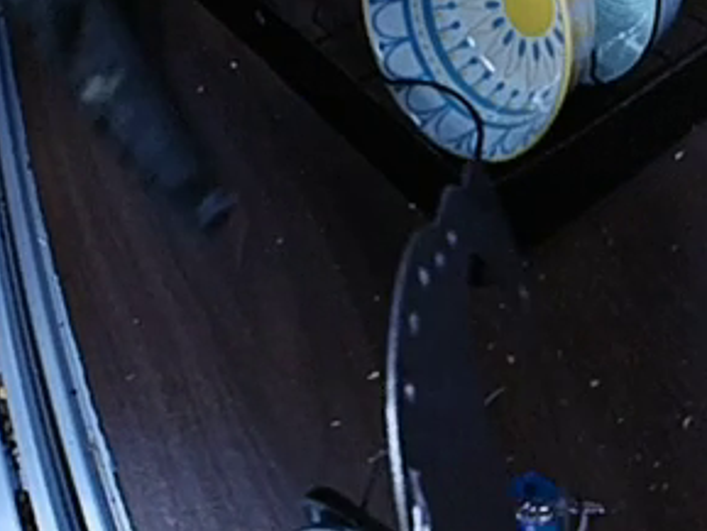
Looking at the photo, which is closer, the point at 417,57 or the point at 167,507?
the point at 167,507

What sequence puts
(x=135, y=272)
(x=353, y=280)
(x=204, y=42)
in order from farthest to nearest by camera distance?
(x=204, y=42), (x=135, y=272), (x=353, y=280)

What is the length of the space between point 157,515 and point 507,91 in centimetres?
23.5

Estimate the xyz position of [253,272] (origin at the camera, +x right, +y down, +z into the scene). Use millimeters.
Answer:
(-45, 3, 370)

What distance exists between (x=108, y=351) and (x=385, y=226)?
0.444ft

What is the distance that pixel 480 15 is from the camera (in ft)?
1.216

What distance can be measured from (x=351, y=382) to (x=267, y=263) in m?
0.071

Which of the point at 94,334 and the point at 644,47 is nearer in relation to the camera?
the point at 644,47

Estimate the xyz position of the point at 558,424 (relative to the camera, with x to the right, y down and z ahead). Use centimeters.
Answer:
(7.9, 6.1, 30.8)

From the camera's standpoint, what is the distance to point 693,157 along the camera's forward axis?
0.362 metres

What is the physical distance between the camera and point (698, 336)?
1.037 ft

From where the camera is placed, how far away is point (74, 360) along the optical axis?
0.364 meters

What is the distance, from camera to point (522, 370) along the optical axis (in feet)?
1.057

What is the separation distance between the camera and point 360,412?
1.069ft

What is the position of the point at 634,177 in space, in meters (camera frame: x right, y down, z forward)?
(0.126, -0.042, 0.361)

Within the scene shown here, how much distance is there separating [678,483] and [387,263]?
0.152 m

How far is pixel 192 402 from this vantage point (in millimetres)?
342

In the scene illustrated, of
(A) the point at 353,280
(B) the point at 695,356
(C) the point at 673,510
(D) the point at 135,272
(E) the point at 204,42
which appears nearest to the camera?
(C) the point at 673,510

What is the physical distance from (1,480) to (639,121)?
0.305 m

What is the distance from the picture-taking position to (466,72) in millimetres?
376

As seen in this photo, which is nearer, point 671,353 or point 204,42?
point 671,353

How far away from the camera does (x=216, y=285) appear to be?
370mm
